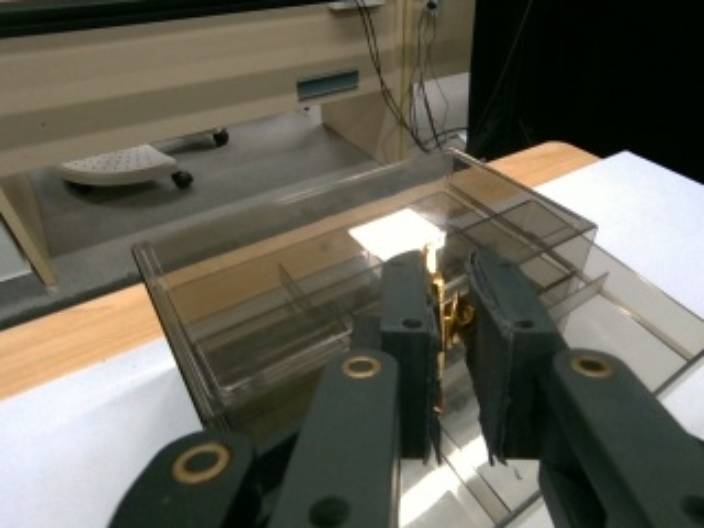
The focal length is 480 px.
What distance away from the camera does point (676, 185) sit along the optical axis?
1.642 feet

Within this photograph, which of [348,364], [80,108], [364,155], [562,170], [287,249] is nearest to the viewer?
[348,364]

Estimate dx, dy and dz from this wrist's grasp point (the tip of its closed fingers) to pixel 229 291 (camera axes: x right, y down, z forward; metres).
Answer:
(-0.080, 0.006, 0.130)

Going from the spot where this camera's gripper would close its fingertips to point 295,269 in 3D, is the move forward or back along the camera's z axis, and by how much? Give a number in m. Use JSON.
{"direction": "forward", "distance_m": 0.146}

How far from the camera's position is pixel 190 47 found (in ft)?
4.074

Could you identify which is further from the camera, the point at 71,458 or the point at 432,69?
the point at 432,69

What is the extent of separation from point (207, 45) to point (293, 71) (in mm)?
252

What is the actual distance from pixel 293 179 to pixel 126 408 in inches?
59.99

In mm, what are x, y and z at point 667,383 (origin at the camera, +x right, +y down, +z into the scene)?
(142, 54, 202)

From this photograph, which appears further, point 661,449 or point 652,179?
point 652,179

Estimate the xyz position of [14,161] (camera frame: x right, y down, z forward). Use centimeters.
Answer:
(-78.9, -24.1, 119.5)

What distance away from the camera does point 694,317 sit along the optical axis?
0.735 ft

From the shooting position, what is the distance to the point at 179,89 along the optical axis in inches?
50.66

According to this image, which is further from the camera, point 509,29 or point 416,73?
point 416,73

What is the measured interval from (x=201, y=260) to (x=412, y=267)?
0.179 meters

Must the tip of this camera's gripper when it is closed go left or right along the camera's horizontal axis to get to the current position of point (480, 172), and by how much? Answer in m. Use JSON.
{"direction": "right", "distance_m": 0.070}

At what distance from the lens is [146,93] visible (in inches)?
49.40

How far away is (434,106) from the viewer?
5.667 ft

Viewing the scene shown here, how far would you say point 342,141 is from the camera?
6.642ft

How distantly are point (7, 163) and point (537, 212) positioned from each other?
4.285 ft

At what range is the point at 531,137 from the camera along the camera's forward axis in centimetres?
145.2

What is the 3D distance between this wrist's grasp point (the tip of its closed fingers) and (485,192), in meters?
0.226

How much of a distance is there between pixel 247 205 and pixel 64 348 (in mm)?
1310

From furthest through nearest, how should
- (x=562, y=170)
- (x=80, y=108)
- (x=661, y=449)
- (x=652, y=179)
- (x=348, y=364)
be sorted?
(x=80, y=108) > (x=562, y=170) > (x=652, y=179) > (x=348, y=364) > (x=661, y=449)

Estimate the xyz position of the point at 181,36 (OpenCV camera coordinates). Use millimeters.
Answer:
(-417, -563, 1218)

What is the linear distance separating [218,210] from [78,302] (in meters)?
0.507

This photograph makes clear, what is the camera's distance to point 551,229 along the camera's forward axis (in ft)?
0.878
